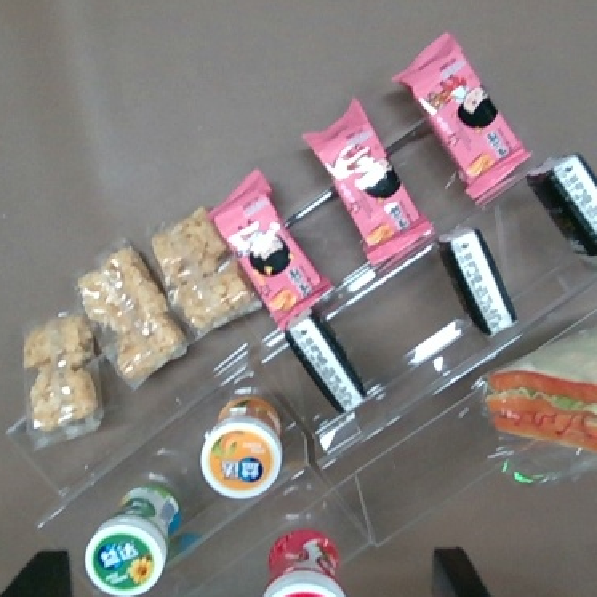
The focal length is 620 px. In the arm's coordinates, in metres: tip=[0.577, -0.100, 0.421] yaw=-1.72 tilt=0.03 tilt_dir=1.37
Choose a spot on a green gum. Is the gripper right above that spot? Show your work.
Green gum: pixel (128, 551)
Where the gripper would land: (303, 342)
Offset right in the image ≈ -0.122 m
Offset up in the image ≈ -0.124 m
Image right, in the arm's axes = (cos(yaw), sin(yaw)) = (cos(-1.72), sin(-1.72)) = (-0.149, -0.989)
Image up, in the arm's axes = (-sin(yaw), cos(yaw)) = (0.989, -0.149)
Move = offset right × image right + offset up × image up = -0.122 × (-0.149, -0.989) + (-0.124) × (0.989, -0.149) = (-0.104, 0.139) m
Target = tip + move = (0.577, -0.100) + (-0.104, 0.139) = (0.473, 0.039) m
Length of the move = √((-0.104)² + 0.139²) = 0.174 m
Lined up (within 0.02 m)? 0.174 ≥ 0.02, so no
